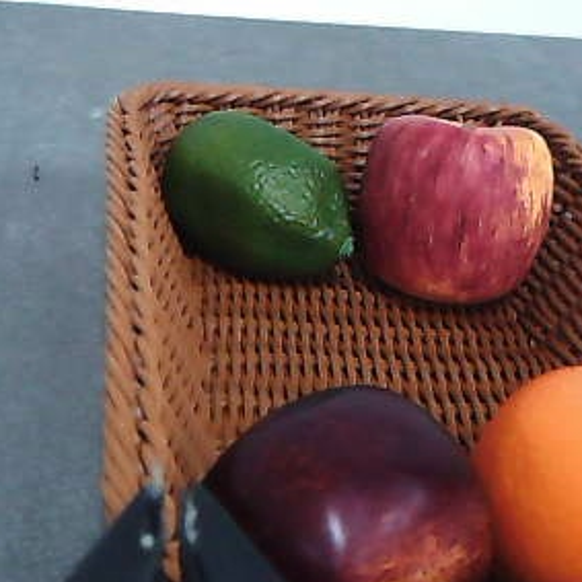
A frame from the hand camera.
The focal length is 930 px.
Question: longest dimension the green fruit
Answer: 8.1 cm.

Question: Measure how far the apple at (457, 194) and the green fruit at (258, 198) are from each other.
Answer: 7.1 cm.

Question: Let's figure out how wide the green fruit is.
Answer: 5.7 cm.

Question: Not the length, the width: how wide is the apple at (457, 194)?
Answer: 6.7 cm.

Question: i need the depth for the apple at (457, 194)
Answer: 33.2 cm.

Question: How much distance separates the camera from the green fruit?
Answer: 34.9 cm.

